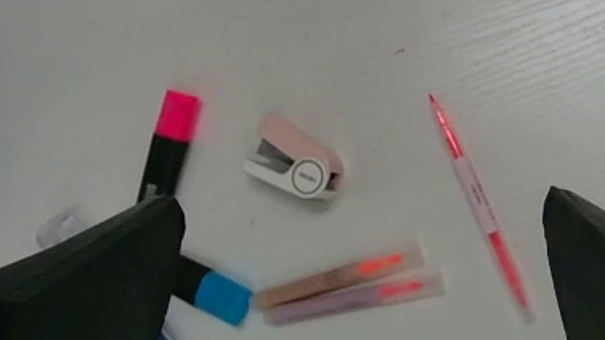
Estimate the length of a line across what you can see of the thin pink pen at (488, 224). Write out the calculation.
Physical span ~ 14.8 cm
Edges: (430, 95), (532, 322)
Span in the image = sqrt((532 - 430)**2 + (322 - 95)**2) = 249 px
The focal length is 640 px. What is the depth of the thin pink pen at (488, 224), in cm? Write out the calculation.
Distance = focal length * physical span / span in the image = 640 * 14.8 / 249 = 38.0 cm
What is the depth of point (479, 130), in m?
0.389
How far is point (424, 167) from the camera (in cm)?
39.6
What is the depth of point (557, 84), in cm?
38.0
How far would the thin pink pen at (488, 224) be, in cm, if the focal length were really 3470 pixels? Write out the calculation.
Distance = focal length * physical span / span in the image = 3470 * 14.8 / 249 = 206.2 cm
